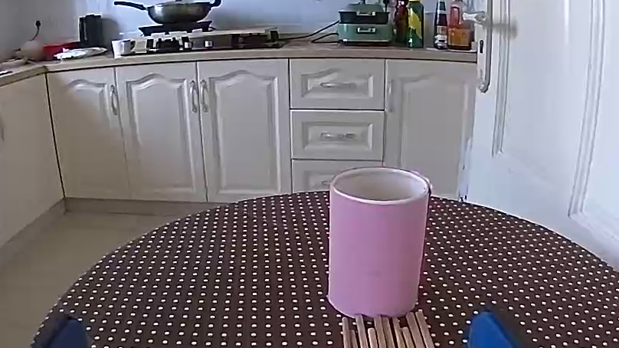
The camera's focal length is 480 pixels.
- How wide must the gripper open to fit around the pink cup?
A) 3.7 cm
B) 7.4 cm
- B
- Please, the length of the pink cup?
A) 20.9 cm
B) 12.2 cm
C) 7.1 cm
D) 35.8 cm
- B
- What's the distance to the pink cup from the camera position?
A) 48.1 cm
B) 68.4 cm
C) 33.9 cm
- C
